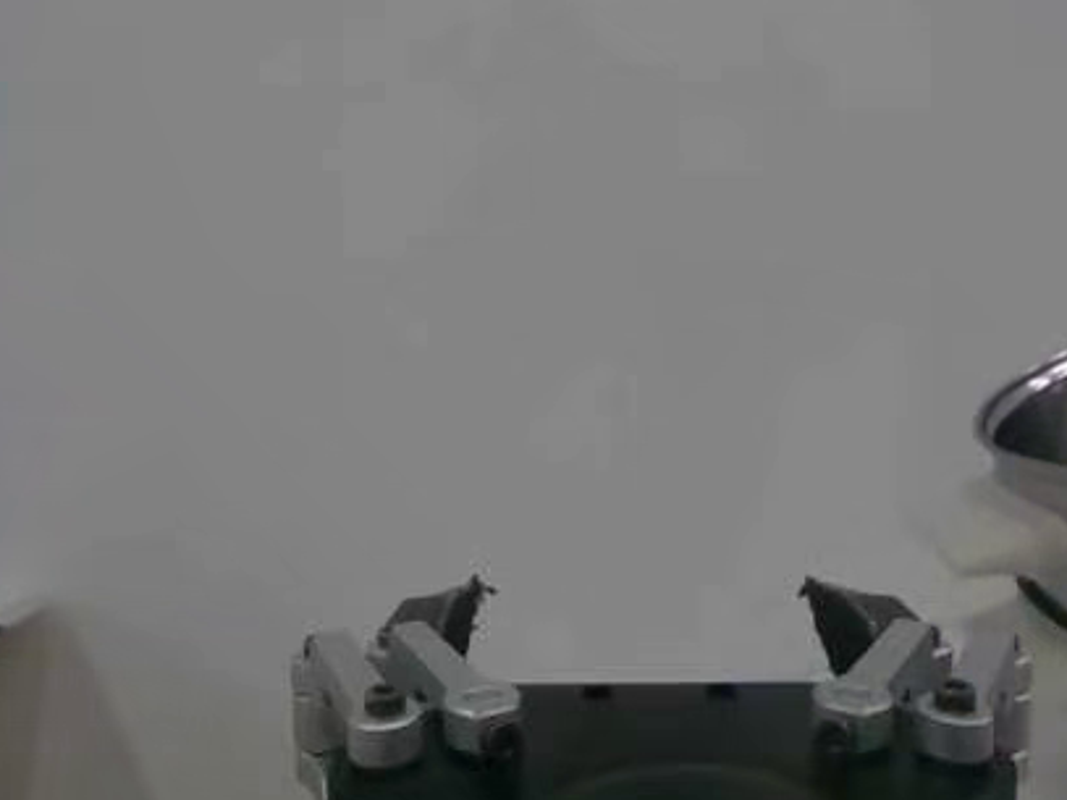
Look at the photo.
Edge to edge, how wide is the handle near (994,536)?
4.6 cm
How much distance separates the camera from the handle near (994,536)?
33.2 cm
